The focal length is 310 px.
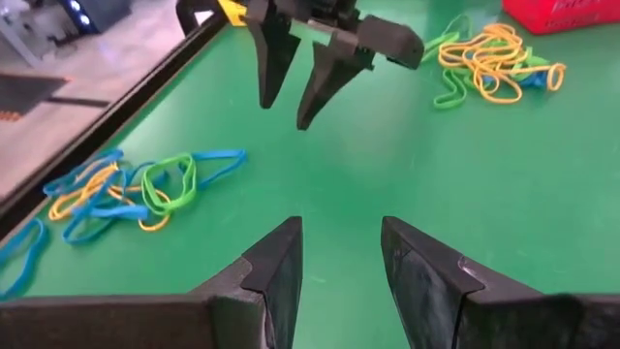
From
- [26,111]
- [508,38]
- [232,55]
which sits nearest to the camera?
[508,38]

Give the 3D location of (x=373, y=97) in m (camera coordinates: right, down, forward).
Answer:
(0.068, -0.091, 0.355)

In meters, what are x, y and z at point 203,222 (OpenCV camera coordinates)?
(-0.095, 0.039, 0.274)

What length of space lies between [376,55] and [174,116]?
26.8 centimetres

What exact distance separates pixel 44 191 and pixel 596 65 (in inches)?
23.36

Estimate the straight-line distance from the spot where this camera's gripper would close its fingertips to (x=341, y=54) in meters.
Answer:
0.160

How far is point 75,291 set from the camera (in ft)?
0.808

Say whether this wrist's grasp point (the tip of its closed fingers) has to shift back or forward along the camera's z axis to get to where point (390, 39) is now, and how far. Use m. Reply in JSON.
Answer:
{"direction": "forward", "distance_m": 0.088}

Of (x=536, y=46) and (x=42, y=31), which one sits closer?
(x=536, y=46)

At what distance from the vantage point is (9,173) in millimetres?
1669

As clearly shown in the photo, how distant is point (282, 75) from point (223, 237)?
0.512ft

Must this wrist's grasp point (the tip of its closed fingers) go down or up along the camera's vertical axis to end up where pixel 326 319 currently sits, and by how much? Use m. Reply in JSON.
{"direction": "down", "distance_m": 0.075}

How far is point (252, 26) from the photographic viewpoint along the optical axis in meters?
0.262

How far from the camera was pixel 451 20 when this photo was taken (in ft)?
1.452

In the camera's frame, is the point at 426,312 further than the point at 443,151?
No

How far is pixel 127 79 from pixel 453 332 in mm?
2566

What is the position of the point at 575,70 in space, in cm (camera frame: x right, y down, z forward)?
(28.7, -11.7, 33.8)

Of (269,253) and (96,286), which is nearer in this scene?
(269,253)

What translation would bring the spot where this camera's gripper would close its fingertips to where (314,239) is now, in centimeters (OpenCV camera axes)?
(-0.9, 3.0, 13.9)

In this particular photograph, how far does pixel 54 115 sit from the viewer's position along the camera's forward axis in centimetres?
198.0

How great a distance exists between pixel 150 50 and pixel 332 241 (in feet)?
8.841

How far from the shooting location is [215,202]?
0.943ft

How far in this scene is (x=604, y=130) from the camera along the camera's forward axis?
0.919 ft

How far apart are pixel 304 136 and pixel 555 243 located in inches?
9.02

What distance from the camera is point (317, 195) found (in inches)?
10.90

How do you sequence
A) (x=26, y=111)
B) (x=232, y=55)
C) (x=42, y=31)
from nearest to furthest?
(x=232, y=55)
(x=26, y=111)
(x=42, y=31)

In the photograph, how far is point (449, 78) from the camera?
0.359 metres
